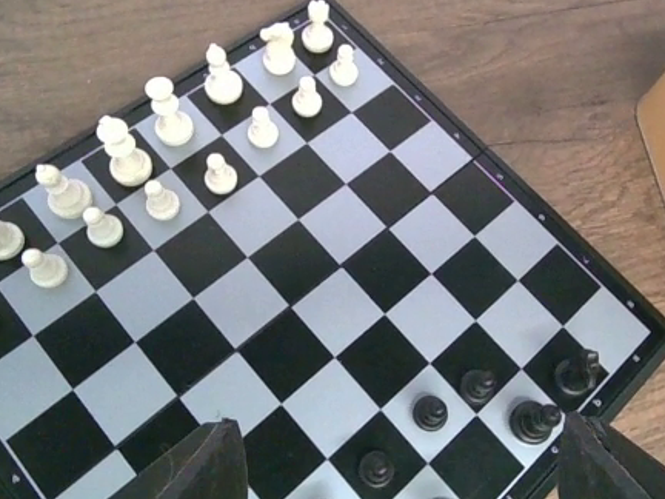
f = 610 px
### Tell me the distance between the surface at (36, 193) and the surface at (607, 50). Use centimetres. A rough figure will do. Answer in JSON.
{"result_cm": 35}

### Need depth of the surface at (88, 114) from the camera. Use centimetres. A rough figure will do. Answer in JSON.
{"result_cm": 35}

### Along the optical axis, what's the offset from the surface at (36, 193) to the surface at (431, 17) (centimetres)? A rough figure will do. Answer in JSON.
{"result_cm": 7}

